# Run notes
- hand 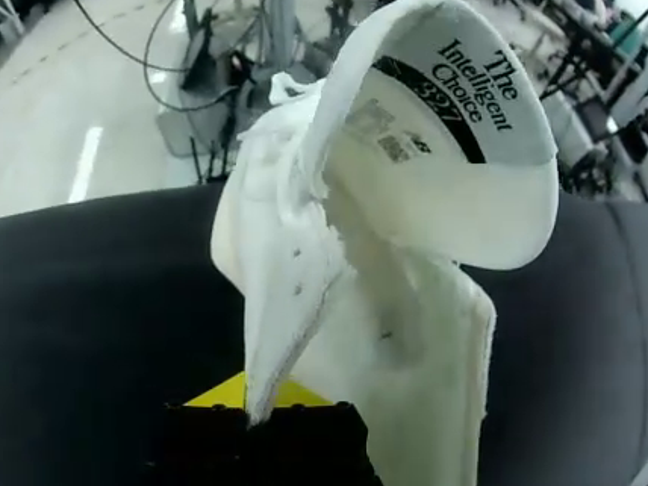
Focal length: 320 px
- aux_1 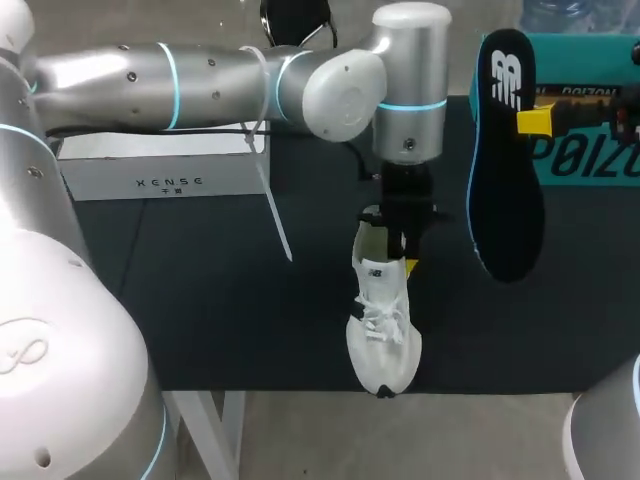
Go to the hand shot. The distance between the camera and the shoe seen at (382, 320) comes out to 17 cm.
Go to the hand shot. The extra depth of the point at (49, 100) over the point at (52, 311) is 104 cm.
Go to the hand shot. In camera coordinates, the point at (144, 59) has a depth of 137 cm.
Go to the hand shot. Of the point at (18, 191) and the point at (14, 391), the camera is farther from the point at (18, 191).
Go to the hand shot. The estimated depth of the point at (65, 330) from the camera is 16 cm.
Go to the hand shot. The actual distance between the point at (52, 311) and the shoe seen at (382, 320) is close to 23 cm.
